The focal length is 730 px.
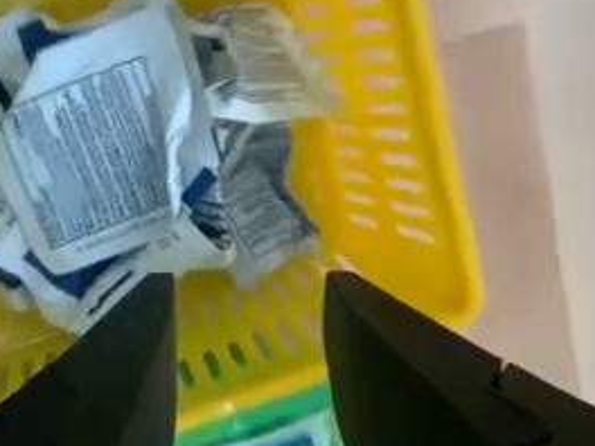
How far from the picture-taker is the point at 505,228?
26.2 centimetres

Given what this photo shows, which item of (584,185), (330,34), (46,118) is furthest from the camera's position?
(584,185)

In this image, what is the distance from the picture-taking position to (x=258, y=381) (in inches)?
7.18

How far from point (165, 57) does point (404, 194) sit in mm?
75

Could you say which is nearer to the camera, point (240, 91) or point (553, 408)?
point (553, 408)

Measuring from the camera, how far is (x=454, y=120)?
9.71 inches

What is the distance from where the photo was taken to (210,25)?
7.39 inches

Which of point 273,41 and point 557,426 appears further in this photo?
point 273,41

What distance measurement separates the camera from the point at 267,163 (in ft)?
0.720

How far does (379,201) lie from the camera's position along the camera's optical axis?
0.214 metres

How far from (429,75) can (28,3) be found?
0.097 m

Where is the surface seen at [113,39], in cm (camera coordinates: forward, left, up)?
(16.5, 4.3, 4.3)

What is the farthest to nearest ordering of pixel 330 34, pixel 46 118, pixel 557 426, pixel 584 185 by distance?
pixel 584 185 → pixel 330 34 → pixel 46 118 → pixel 557 426

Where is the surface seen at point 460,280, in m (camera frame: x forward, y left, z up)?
(0.194, -0.041, -0.014)

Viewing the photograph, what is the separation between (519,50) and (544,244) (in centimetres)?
6.8

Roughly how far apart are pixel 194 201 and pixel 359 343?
0.314 ft

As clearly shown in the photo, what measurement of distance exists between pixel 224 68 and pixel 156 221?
0.148 feet

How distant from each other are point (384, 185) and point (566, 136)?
0.087 m

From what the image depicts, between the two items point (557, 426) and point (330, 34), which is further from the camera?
point (330, 34)

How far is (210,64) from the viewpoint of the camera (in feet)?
0.621

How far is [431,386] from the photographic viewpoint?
7.9 centimetres

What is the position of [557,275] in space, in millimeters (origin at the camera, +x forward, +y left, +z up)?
(273, -90, -18)

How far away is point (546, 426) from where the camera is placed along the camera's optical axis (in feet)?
0.229
